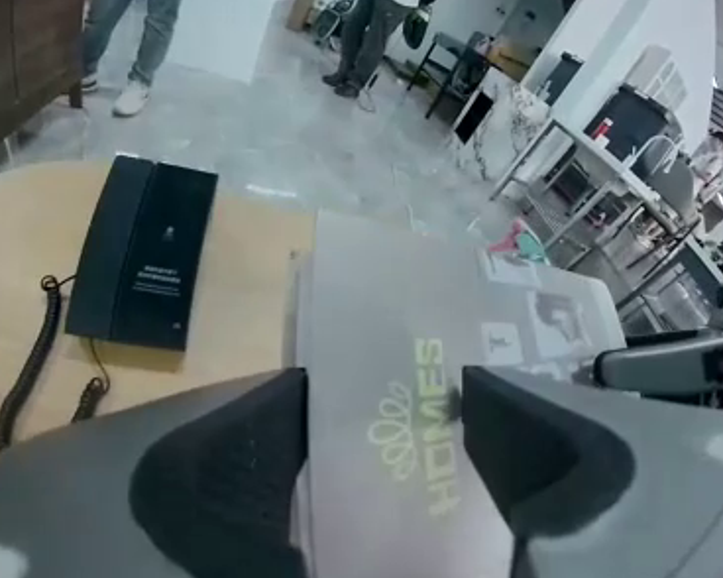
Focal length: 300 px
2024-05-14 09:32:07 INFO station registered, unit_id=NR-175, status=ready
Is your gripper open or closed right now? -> It's open
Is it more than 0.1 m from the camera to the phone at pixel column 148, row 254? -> Yes
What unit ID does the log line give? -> The unit ID in the log line is NR-175.
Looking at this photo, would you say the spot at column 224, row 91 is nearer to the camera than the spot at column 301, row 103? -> Yes
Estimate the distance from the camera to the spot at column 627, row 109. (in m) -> About 1.38 m
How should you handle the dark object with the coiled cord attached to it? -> Lift it gently and keep the coiled cord from snagging or being pulled tight.
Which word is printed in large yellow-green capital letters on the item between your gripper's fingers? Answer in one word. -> HOMES
